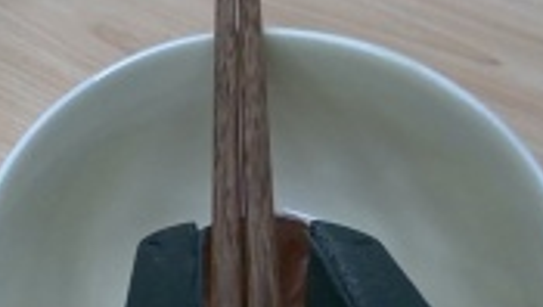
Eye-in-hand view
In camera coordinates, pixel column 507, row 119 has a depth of 24.6 centimetres.
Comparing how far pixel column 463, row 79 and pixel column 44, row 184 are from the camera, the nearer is pixel column 44, row 184.
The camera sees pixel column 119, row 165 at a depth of 17.0 centimetres.
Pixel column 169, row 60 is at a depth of 16.5 centimetres.
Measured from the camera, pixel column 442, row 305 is 17.1 centimetres away.
